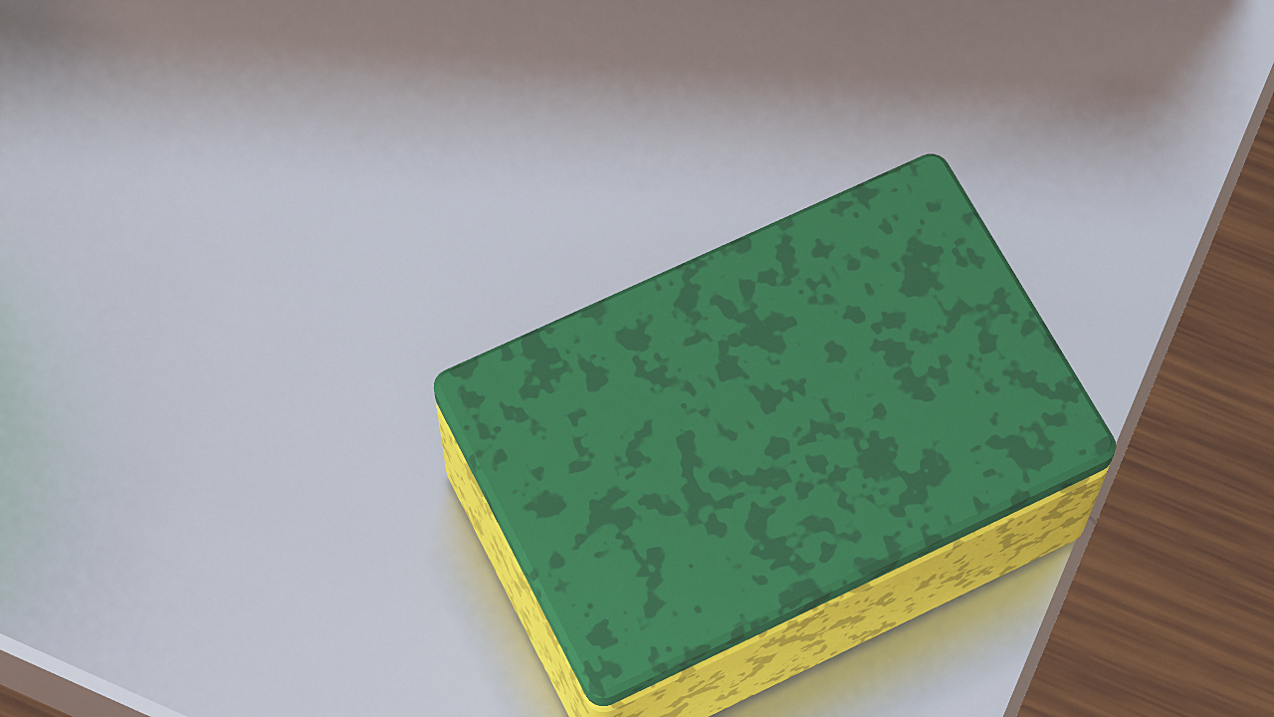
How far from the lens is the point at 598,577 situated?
0.447m

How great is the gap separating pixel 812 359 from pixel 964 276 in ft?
0.092

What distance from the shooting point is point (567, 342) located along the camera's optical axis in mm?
463

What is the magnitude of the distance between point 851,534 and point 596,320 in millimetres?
52

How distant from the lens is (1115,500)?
134.7 cm

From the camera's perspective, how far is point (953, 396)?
18.09 inches

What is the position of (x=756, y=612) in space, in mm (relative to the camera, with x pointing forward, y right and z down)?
(445, 18, 38)

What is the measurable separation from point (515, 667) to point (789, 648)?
4.7cm

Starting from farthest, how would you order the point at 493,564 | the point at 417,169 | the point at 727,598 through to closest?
the point at 417,169 → the point at 493,564 → the point at 727,598

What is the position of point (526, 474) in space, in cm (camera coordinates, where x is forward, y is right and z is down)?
(45.4, -1.7, 1.8)

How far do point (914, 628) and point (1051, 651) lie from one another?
0.850m

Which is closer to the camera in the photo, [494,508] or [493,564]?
[494,508]

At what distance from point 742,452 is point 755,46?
10.0cm

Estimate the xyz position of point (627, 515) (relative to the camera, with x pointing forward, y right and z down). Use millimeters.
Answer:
(451, -1, 24)

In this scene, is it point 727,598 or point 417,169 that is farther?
point 417,169

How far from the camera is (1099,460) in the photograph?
0.456 meters

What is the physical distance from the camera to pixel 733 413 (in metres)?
0.458

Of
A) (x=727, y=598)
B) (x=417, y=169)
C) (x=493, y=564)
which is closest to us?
(x=727, y=598)

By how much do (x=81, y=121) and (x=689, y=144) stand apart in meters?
0.106

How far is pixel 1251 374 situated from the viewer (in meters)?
1.372

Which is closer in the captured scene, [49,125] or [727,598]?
[727,598]

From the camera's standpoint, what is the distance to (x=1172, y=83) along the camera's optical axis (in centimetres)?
52.5

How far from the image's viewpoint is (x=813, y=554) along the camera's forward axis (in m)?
0.449
